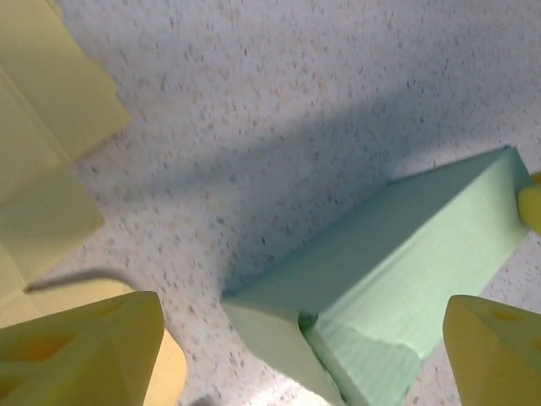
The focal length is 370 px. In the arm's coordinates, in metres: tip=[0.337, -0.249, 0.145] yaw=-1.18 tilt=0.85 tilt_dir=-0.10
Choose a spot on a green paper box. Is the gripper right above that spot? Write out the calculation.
Green paper box: at (346, 315)
Where the gripper would land: (191, 289)
Error right in the image ≈ 0.030 m
Error up in the image ≈ -0.005 m
Image right, in the arm's axes = (cos(yaw), sin(yaw)) = (cos(-1.18), sin(-1.18)) = (0.381, -0.925)
Image up, in the arm's axes = (-sin(yaw), cos(yaw)) = (0.925, 0.381)
Move = error right · image right + error up · image up = 0.030 · (0.381, -0.925) + (-0.005) · (0.925, 0.381) = (0.007, -0.030) m
New position = tip + move = (0.337, -0.249) + (0.007, -0.030) = (0.344, -0.279) m
Length of the move = √(0.007² + (-0.030)²) = 0.031 m
Lined up (within 0.02 m)? 0.031 ≥ 0.02, so no
